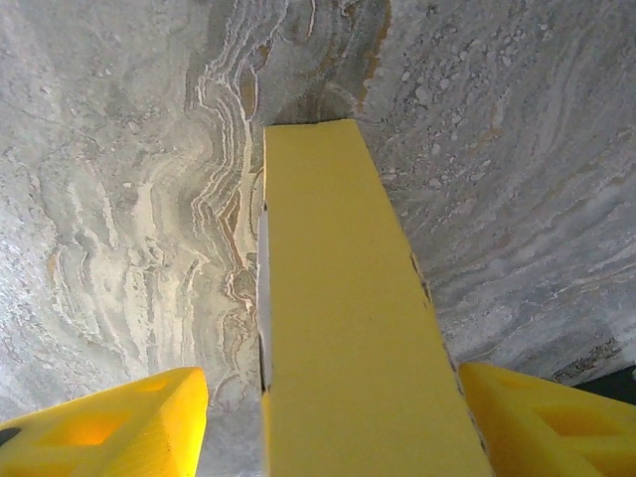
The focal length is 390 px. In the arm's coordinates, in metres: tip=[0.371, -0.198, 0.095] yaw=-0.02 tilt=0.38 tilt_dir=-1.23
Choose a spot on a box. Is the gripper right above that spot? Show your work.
Box: pixel (342, 298)
Spot straight below the gripper: (298, 183)
Error right in the image ≈ 0.003 m
Error up in the image ≈ 0.029 m (as if seen from straight overhead; perspective puts the point's pixel below the landing spot)
Image right, in the arm's axes = (cos(yaw), sin(yaw)) = (cos(-0.02), sin(-0.02)) = (1.000, -0.020)
Image up, in the arm's axes = (-sin(yaw), cos(yaw)) = (0.020, 1.000)
Move = error right * image right + error up * image up = 0.003 * (1.000, -0.020) + 0.029 * (0.020, 1.000) = (0.004, 0.029) m
Goal = tip + move = (0.371, -0.198) + (0.004, 0.029) = (0.375, -0.169) m
Distance to move = sqrt(0.004^2 + 0.029^2) = 0.029 m
Lined up (within 0.02 m)? 0.029 >= 0.02, so no
